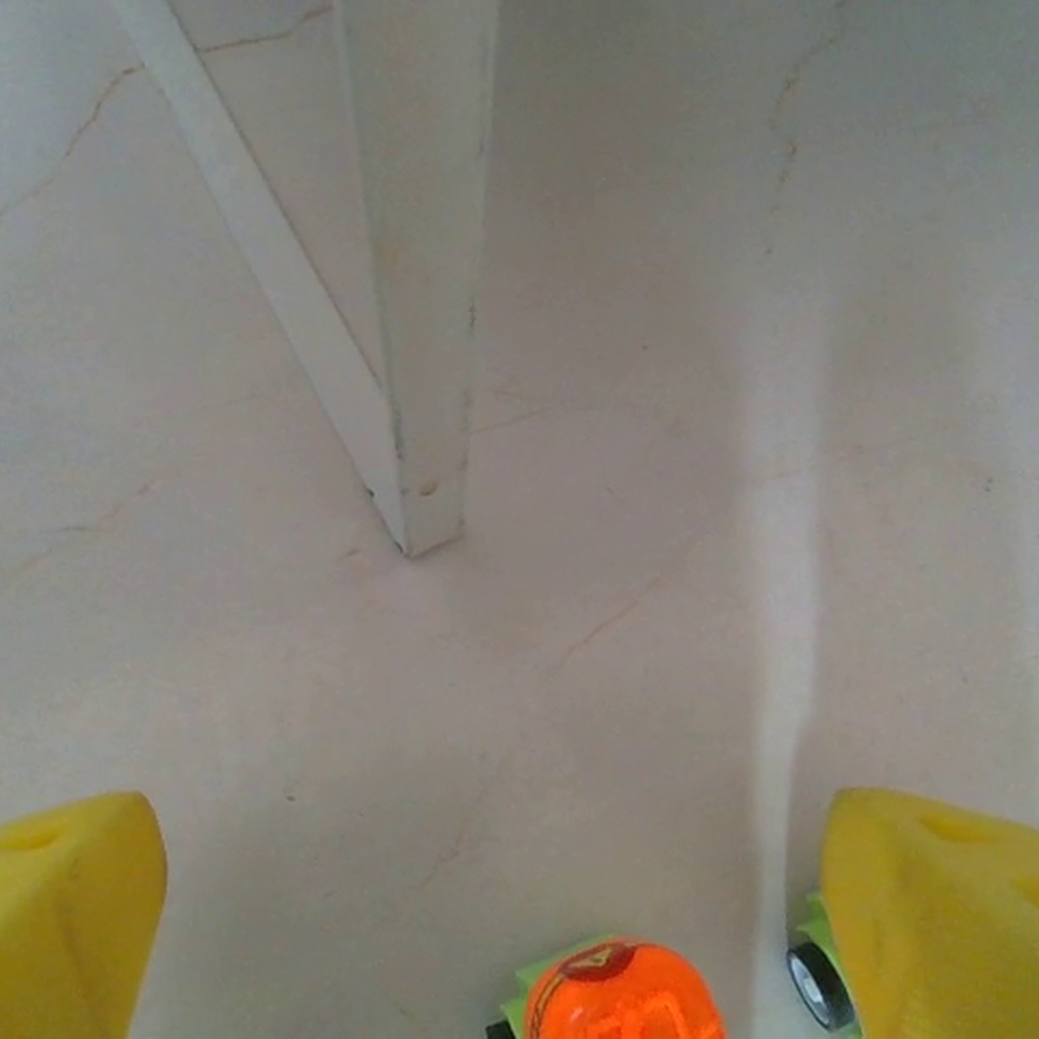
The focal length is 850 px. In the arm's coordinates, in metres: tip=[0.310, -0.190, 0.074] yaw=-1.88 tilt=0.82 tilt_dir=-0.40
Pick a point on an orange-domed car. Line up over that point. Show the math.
Orange-domed car: pixel (615, 1001)
Where the gripper would land: (457, 839)
Offset right in the picture ≈ 0.019 m
Offset up in the picture ≈ -0.020 m
Picture right, in the arm's axes = (cos(yaw), sin(yaw)) = (cos(-1.88), sin(-1.88)) = (-0.304, -0.953)
Picture up, in the arm's axes = (-sin(yaw), cos(yaw)) = (0.953, -0.304)
Move = offset right × picture right + offset up × picture up = 0.019 × (-0.304, -0.953) + (-0.020) × (0.953, -0.304) = (-0.025, -0.012) m
Goal = tip + move = (0.310, -0.190) + (-0.025, -0.012) = (0.285, -0.202) m
Length of the move = √((-0.025)² + (-0.012)²) = 0.028 m
Lined up already (within 0.02 m)? 0.028 ≥ 0.02, so no
